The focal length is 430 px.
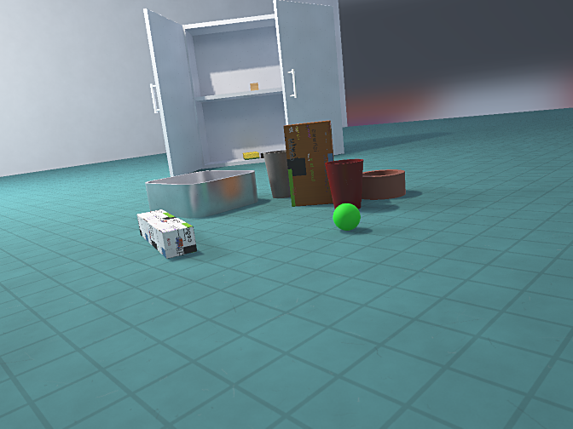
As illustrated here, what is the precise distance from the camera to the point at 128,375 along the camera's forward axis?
1.097 feet

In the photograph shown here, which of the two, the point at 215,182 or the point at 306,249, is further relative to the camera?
the point at 215,182

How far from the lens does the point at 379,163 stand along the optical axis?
1523 millimetres

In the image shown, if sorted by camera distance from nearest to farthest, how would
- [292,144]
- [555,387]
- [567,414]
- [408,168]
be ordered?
[567,414] < [555,387] < [292,144] < [408,168]

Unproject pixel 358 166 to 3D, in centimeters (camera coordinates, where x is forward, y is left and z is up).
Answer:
(80.6, -13.3, 8.9)

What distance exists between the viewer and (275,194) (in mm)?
1038

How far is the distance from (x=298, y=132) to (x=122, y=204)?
59.8cm

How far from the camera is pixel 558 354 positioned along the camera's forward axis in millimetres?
308

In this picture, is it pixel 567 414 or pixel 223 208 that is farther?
pixel 223 208

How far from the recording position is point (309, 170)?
89.8cm

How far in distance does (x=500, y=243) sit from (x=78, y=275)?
0.565 meters

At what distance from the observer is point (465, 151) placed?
157.2 cm

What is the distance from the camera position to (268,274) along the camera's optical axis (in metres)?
0.527

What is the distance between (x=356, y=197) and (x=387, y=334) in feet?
1.592

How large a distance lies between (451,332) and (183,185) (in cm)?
67.1

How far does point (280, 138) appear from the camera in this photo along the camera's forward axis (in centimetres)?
216.8

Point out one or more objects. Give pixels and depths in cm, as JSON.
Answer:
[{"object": "ball", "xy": [346, 217], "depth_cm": 66.4}, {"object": "bin", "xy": [203, 193], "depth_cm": 90.6}, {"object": "cup", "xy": [345, 181], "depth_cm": 80.7}]

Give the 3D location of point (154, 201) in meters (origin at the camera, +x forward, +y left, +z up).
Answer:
(1.000, 0.306, 0.031)
